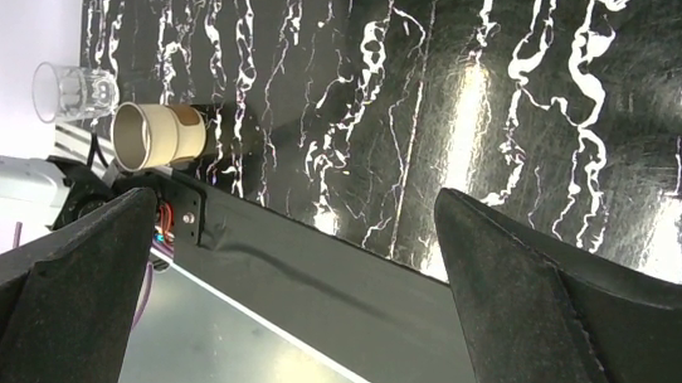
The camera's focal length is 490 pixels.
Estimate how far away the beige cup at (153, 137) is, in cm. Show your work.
Real span ≈ 10.6 cm
Endpoints: (112, 137), (205, 137)
Span in pixels = 205 − 112 = 93 px
Depth = focal length × real span ÷ span in pixels = 490 × 10.6 ÷ 93 = 55.8 cm
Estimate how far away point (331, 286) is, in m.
0.476
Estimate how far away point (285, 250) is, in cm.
51.2
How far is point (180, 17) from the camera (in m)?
0.604
